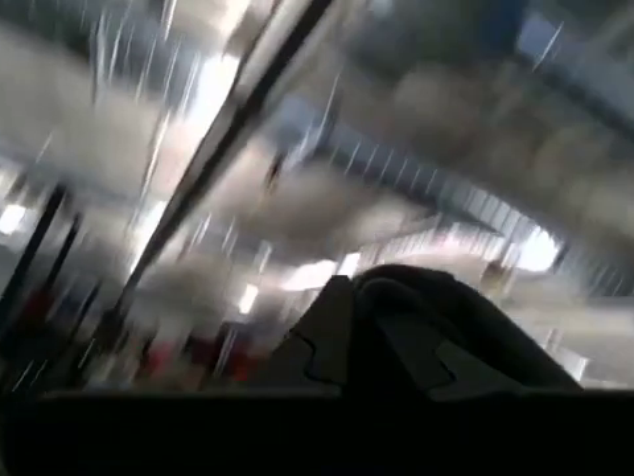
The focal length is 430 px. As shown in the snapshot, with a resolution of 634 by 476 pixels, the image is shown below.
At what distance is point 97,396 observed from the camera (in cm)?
3.5

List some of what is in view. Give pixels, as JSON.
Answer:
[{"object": "olive-green garment", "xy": [416, 298]}]

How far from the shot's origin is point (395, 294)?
0.312 ft

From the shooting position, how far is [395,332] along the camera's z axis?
7.6cm

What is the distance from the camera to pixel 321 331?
0.08 meters

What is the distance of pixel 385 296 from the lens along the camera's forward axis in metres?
0.09

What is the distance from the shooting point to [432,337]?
7.4 centimetres

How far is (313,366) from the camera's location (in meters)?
0.06

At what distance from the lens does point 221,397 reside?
35mm
